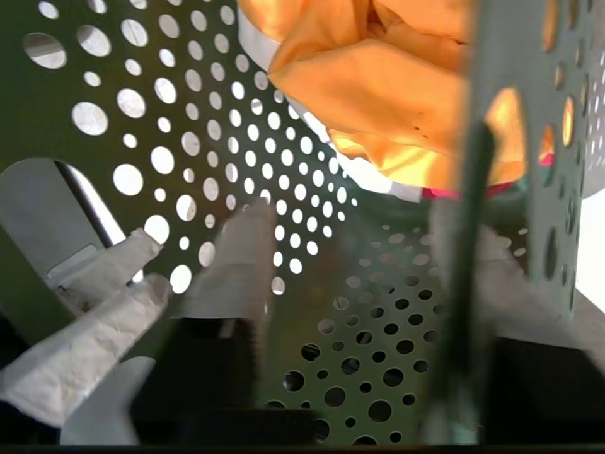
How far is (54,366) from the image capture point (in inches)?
6.27

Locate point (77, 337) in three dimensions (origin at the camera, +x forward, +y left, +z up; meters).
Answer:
(0.165, 0.090, -0.044)

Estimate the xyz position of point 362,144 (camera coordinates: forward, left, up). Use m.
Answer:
(0.266, -0.039, 0.054)

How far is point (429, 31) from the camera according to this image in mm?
215

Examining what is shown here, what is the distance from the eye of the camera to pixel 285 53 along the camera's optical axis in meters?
0.253

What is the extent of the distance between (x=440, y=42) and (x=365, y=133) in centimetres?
6.8

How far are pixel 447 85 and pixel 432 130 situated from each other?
0.026m

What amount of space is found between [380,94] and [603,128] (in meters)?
0.236

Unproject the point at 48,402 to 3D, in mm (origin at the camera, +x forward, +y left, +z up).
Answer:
(161, 99, -68)

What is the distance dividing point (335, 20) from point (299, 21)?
2.4cm

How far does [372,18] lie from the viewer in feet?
0.829

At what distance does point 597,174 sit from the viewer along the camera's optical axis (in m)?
0.356

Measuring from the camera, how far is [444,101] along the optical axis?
216 mm

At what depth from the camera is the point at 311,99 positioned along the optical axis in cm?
24.1

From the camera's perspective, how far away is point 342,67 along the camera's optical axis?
227 mm

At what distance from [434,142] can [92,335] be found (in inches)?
7.69

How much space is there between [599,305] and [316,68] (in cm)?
41.1

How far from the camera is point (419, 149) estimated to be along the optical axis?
26.1 cm
